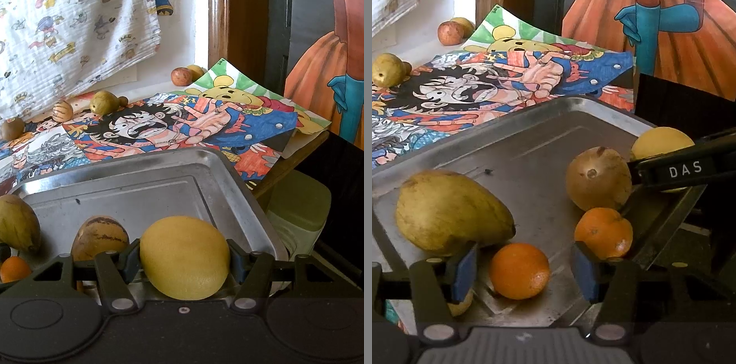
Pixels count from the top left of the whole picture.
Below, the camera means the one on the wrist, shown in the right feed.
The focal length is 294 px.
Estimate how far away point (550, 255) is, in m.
0.192
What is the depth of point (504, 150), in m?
0.283
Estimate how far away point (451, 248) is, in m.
0.157
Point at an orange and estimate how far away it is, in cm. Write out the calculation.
Position in the image: (519, 270)
Edges: (490, 259), (547, 284)
Size in the image = √((547 - 490)² + (284 - 259)²) = 62 px
Real size ≈ 3.5 cm
Depth = focal length · real size / size in the image = 294 · 3.5 / 62 = 16.6 cm
